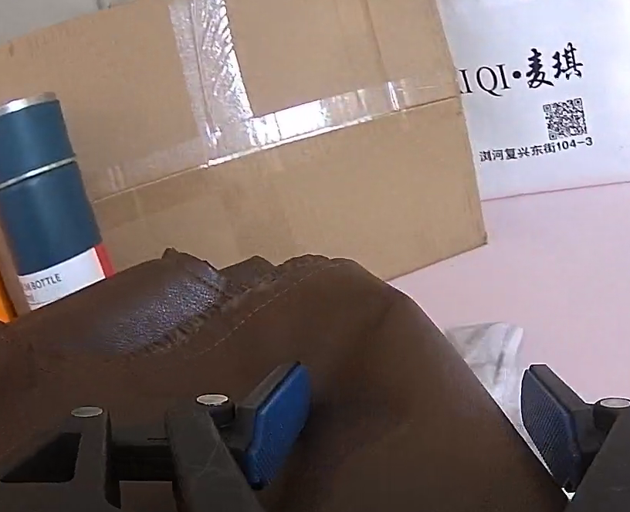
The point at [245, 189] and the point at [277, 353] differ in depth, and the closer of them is the point at [277, 353].
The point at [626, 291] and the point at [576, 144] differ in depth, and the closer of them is the point at [626, 291].
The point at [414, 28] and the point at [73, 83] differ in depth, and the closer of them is the point at [73, 83].
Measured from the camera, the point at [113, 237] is 17 inches away.
